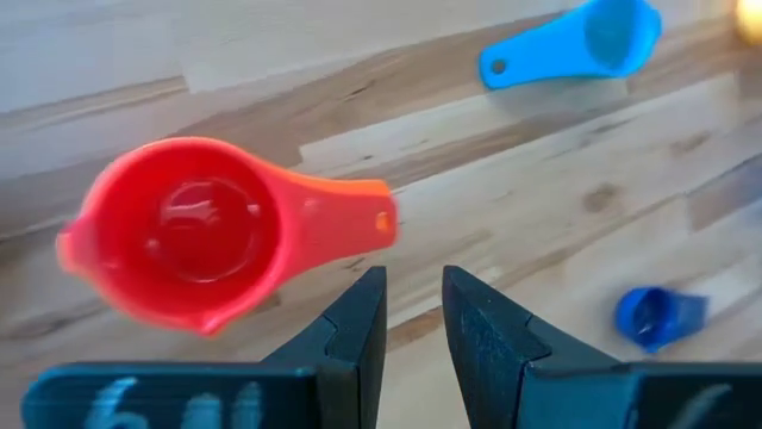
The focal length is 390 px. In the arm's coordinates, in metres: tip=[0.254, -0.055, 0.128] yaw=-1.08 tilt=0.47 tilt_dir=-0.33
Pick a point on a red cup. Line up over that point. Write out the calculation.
Red cup: pixel (203, 225)
Going straight down, the gripper lands at: (340, 250)
Offset right in the image ≈ -0.066 m
Offset up in the image ≈ 0.012 m
Image right, in the arm's axes = (cos(yaw), sin(yaw)) = (cos(-1.08), sin(-1.08)) = (0.471, -0.882)
Image up, in the arm's axes = (-sin(yaw), cos(yaw)) = (0.882, 0.471)
Move = offset right × image right + offset up × image up = -0.066 × (0.471, -0.882) + 0.012 × (0.882, 0.471) = (-0.021, 0.064) m
Goal = tip + move = (0.254, -0.055) + (-0.021, 0.064) = (0.233, 0.009) m
Distance to move = √((-0.021)² + 0.064²) = 0.067 m
Lined up before the move (within 0.02 m)? 0.067 ≥ 0.02, so no
